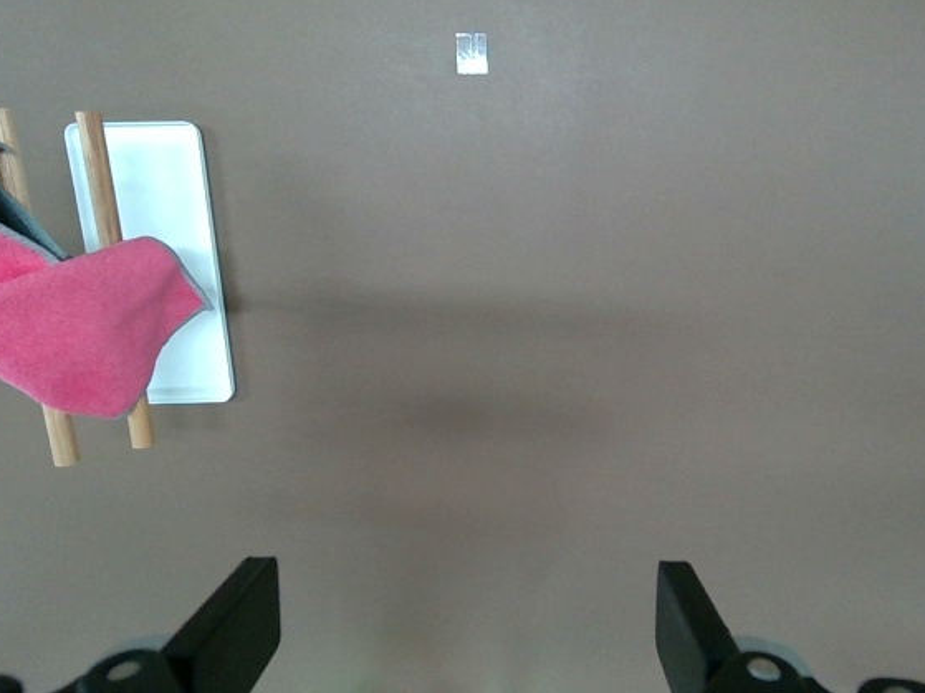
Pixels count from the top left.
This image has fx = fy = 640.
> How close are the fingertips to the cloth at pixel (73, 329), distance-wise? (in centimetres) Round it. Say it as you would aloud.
thirty-seven centimetres
